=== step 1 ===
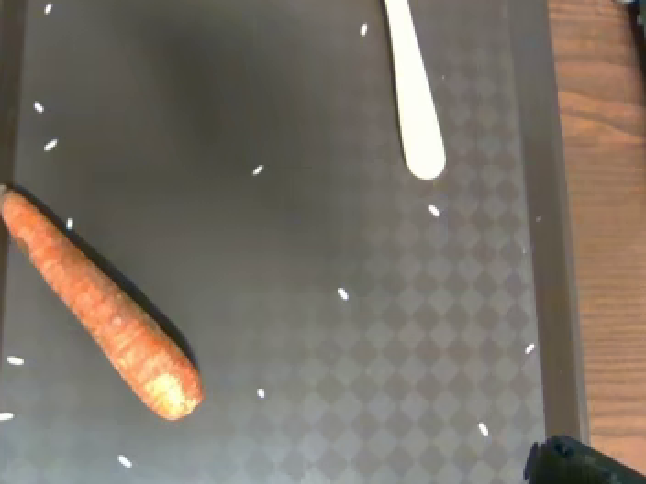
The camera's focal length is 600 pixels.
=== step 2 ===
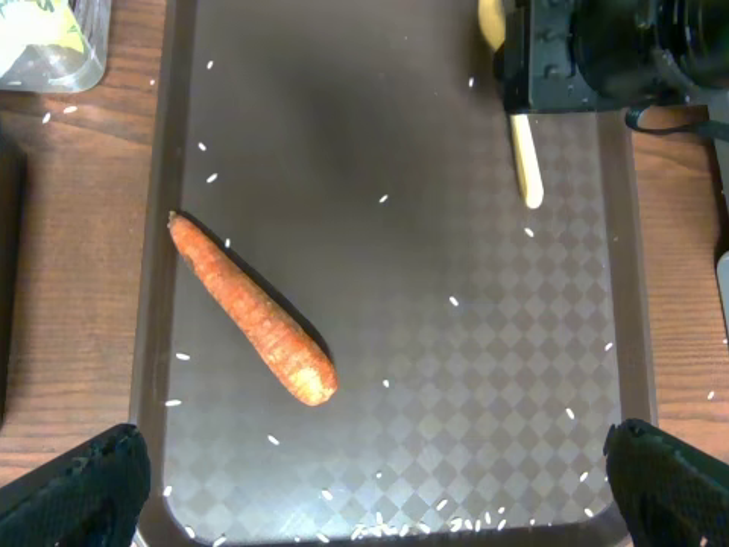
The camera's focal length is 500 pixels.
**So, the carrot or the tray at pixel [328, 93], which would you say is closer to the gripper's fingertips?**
the carrot

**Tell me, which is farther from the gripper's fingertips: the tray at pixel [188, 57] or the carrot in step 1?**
the tray

